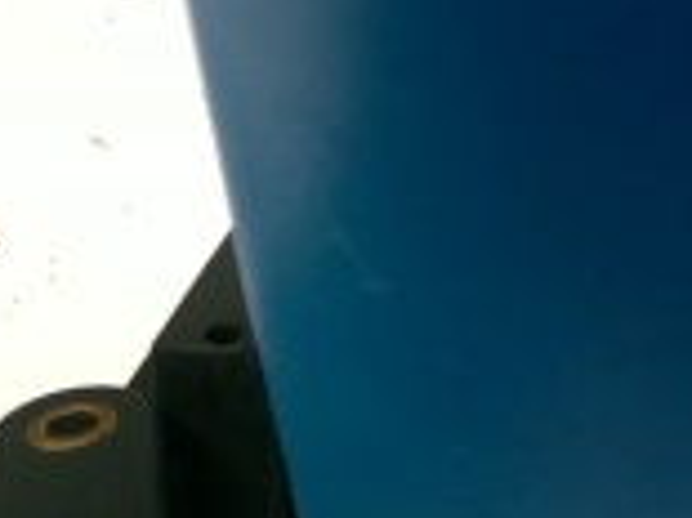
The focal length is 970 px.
**Question:** Compute the depth of the spot at (x=136, y=404) in camera coordinates. Give it in cm.
**Answer:** approx. 8.1 centimeters

**Question:** So how far away from us is the spot at (x=29, y=37) in this picture? Give it in cm.
**Answer:** approx. 25.8 centimeters

**Question:** Estimate the distance between the camera and the spot at (x=20, y=279). Give it in cm.
**Answer:** approx. 20.4 centimeters

**Question:** How much distance separates the camera from the spot at (x=33, y=109)? Give it in cm.
**Answer:** approx. 23.9 centimeters

